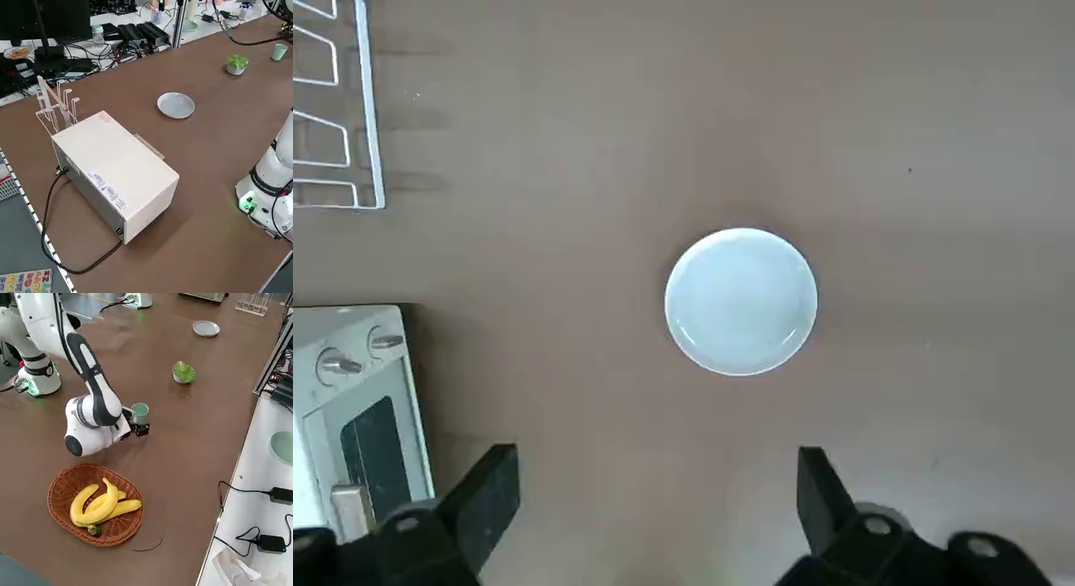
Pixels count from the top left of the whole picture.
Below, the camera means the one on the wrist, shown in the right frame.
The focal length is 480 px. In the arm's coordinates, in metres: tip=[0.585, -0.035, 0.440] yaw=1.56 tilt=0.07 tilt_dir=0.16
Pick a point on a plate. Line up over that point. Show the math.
Plate: at (740, 300)
Going straight down, the gripper lands at: (680, 271)
Offset right in the image ≈ 0.074 m
Offset up in the image ≈ -0.039 m
Image right, in the arm's axes = (cos(yaw), sin(yaw)) = (cos(1.56), sin(1.56)) = (0.011, 1.000)
Image up, in the arm's axes = (-sin(yaw), cos(yaw)) = (-1.000, 0.011)
Move = offset right * image right + offset up * image up = 0.074 * (0.011, 1.000) + (-0.039) * (-1.000, 0.011) = (0.040, 0.074) m
Target = tip + move = (0.585, -0.035) + (0.040, 0.074) = (0.625, 0.039) m
Length of the move = sqrt(0.040^2 + 0.074^2) = 0.084 m
Already lined up (within 0.02 m)? 0.084 >= 0.02, so no
